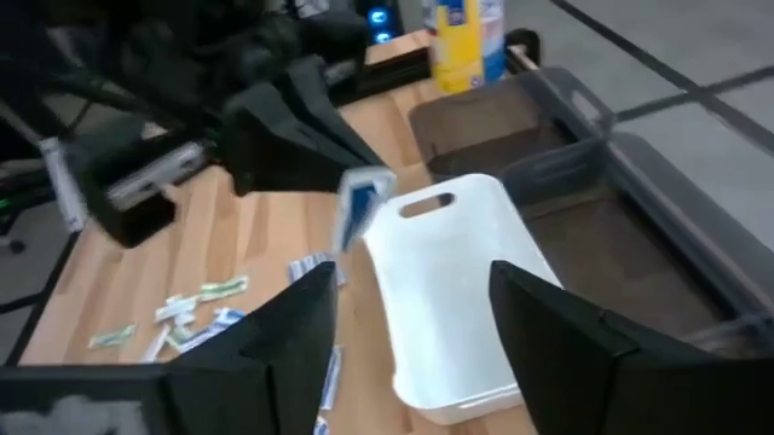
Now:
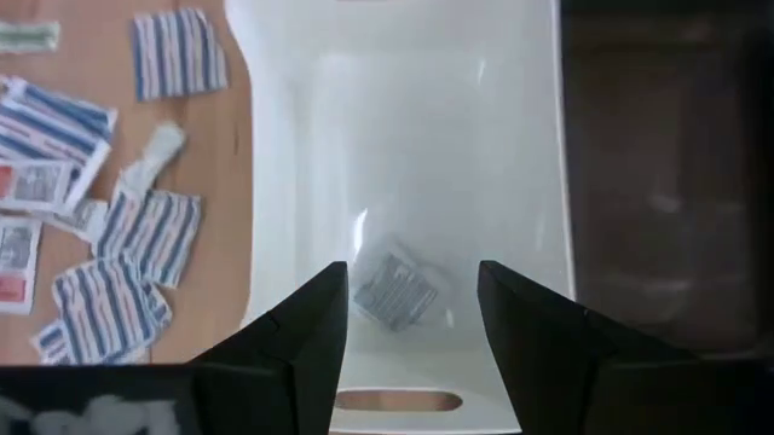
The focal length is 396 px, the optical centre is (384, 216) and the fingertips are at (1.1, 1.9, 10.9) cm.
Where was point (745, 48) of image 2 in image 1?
[618, 197]
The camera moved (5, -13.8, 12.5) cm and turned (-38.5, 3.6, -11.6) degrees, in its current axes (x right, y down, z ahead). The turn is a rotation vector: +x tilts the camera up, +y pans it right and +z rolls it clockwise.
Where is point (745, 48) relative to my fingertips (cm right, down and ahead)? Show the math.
Same point in image 1: (618, 197)
Lens distortion: small
Corrected for the turn = (618, 197) rotated by (38.5, -3.6, 11.6) degrees = (670, -54)
Parallax in y = -54 - 48 = -102 px
Pixels from centre = -54 - 216 = -270 px
Depth = (focal length * move down - pixels from centre * move ahead) / parallax = (396 * (-13.8) - (-270) * 12.5) / (-102) = (-5464.8 - (-3375)) / (-102) = -2089.8 / (-102) = 20.5 cm
Right of the camera ≈ 19.0 cm
Down from the camera ≈ -8.7 cm
From the fingertips = (right, down, depth) - fingertips = (19.0, -8.7, 20.5) - (1.1, 1.9, 10.9) = (17.9, -10.6, 9.6) cm
Between the fingers? no
